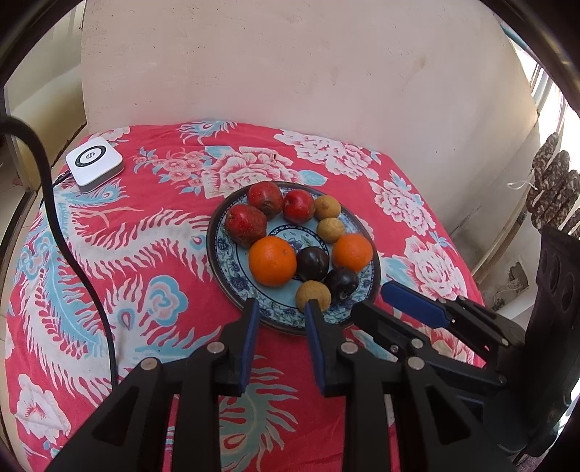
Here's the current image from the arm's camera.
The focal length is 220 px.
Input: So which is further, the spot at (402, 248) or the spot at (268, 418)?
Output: spot at (402, 248)
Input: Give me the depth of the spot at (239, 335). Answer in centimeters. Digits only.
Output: 8.7
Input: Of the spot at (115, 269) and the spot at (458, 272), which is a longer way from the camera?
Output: spot at (458, 272)
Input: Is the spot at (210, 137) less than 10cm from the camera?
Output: No
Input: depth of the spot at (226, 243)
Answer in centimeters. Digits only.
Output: 16.7
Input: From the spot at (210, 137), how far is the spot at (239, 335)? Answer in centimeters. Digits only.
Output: 25.5
